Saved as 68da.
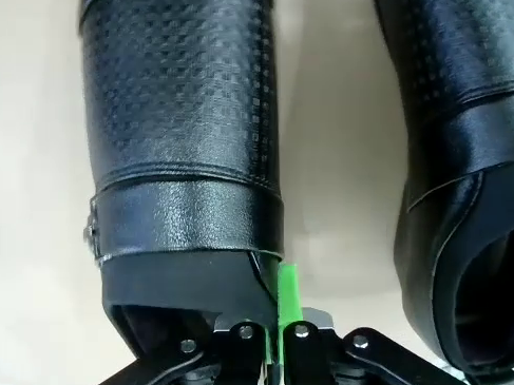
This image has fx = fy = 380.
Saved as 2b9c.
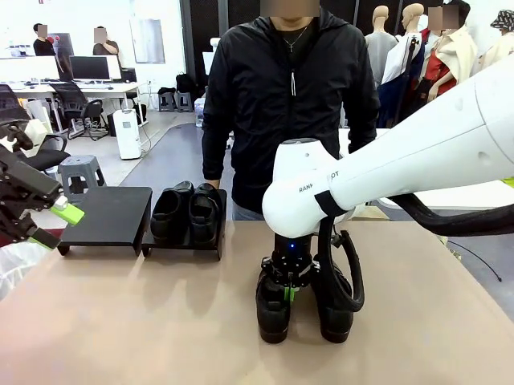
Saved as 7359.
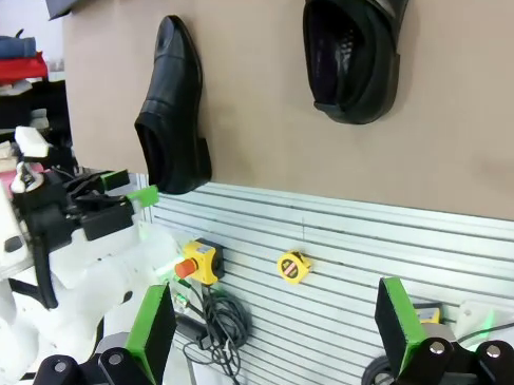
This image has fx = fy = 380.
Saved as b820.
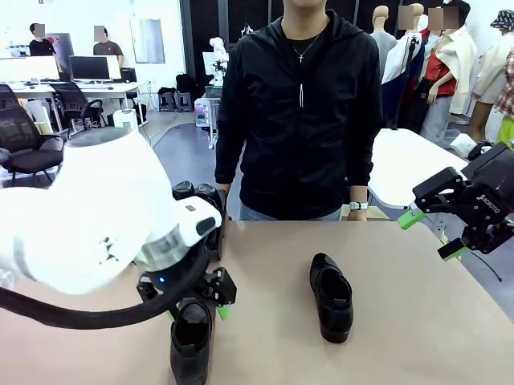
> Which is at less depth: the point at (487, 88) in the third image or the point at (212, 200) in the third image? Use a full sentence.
Weighing the point at (487, 88) in the third image against the point at (212, 200) in the third image for camera distance, the nearer is the point at (487, 88) in the third image.
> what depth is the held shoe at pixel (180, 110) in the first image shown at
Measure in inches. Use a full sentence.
From the look of it, the held shoe at pixel (180, 110) in the first image shown is 4.8in from the camera.
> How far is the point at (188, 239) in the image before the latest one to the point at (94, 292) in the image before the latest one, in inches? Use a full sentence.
The real-world distance between the point at (188, 239) in the image before the latest one and the point at (94, 292) in the image before the latest one is approximately 10.5in.
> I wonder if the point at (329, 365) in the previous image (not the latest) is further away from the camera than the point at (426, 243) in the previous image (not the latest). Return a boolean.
True
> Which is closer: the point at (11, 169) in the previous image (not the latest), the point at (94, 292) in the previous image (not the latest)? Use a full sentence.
In the comparison between the point at (11, 169) in the previous image (not the latest) and the point at (94, 292) in the previous image (not the latest), the closer to the camera is the point at (94, 292) in the previous image (not the latest).
